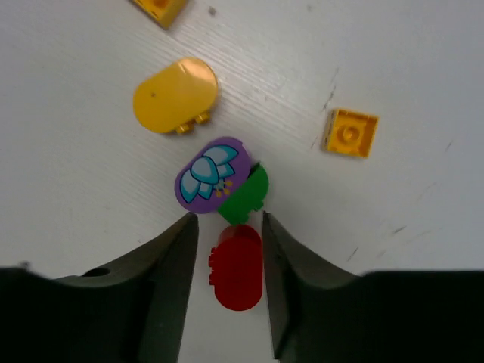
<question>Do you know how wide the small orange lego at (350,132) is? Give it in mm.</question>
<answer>35mm</answer>
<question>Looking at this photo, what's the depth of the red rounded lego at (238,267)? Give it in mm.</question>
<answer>231mm</answer>
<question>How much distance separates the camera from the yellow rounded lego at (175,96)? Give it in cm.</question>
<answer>20.5cm</answer>
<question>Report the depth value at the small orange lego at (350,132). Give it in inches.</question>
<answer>8.8in</answer>
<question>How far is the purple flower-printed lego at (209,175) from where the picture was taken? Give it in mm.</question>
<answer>216mm</answer>
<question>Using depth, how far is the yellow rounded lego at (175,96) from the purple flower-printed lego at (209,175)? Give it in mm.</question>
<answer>60mm</answer>
